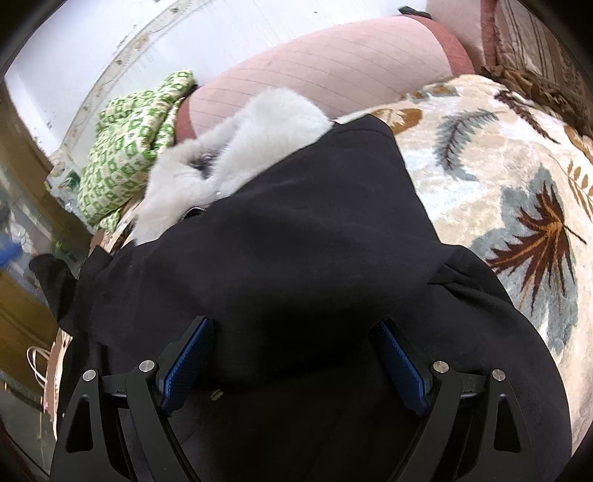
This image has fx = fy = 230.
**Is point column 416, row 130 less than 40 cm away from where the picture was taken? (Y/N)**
Y.

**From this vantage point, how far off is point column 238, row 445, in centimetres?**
9 cm.

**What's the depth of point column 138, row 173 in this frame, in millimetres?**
438 mm.

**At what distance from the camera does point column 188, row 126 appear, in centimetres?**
45 cm.

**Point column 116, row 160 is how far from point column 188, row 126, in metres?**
0.20 m.

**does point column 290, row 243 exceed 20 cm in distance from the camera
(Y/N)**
N.

